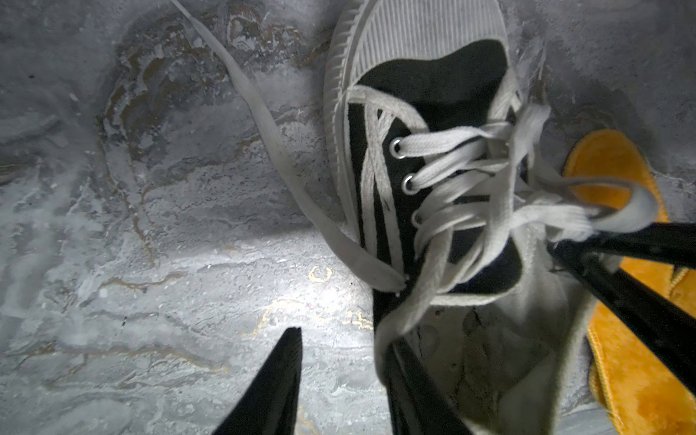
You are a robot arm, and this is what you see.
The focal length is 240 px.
Prompt: What side-to-side motion aligns the claw with the shoe at (x=400, y=138)? (in millimetres) Digits only. Use signs: + is right.
Response: 31

Prompt: the depth at the shoe at (x=400, y=138)? (in millimetres) Digits only.
Response: 130

